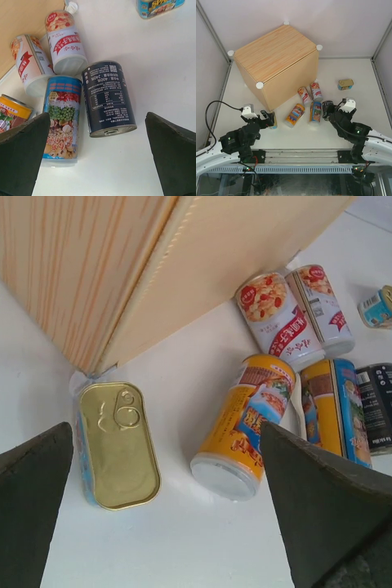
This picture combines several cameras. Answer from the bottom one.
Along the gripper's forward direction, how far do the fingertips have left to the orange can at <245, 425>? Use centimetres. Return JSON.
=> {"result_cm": 8}
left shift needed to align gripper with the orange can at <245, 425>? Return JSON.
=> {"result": false}
